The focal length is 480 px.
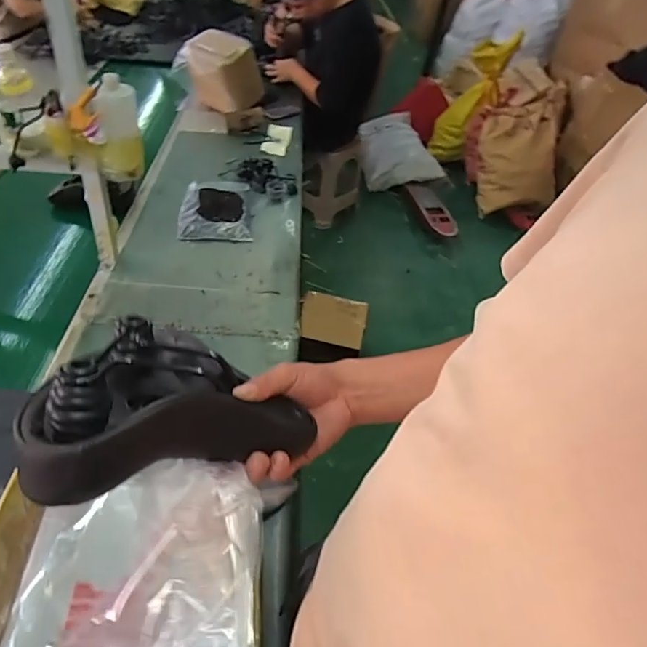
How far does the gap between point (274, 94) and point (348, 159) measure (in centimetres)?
58.9

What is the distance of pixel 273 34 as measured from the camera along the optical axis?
215.2 cm

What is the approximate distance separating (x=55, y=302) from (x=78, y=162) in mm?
645

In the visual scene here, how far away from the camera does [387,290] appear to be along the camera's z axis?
241.1 cm

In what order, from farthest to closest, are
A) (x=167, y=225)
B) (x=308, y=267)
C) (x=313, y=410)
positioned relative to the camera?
1. (x=308, y=267)
2. (x=167, y=225)
3. (x=313, y=410)

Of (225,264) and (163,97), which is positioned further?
(163,97)

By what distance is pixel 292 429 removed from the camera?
434mm

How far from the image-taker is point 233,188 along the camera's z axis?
5.096 feet

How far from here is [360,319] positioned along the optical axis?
6.156 feet

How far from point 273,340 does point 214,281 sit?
0.863 feet

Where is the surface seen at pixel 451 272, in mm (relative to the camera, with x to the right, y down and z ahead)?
(618, -264, 2547)

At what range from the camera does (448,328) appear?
2322mm

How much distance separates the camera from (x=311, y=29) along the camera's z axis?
2264mm

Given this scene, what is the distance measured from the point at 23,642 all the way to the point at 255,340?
0.676 m

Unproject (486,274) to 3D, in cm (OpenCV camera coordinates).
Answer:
(77.8, -24.8, 252.8)

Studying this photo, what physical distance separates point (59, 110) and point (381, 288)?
168.7 cm

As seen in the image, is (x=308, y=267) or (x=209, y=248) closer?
(x=209, y=248)

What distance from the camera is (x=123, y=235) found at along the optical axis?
1418mm

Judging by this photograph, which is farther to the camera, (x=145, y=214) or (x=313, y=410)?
(x=145, y=214)

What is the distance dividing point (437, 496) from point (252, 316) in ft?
2.949

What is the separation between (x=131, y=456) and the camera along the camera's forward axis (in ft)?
1.229

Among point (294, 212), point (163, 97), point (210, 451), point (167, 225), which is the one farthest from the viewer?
point (163, 97)

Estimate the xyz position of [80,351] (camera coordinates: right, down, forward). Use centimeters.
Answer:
(-56.2, 6.4, 103.3)
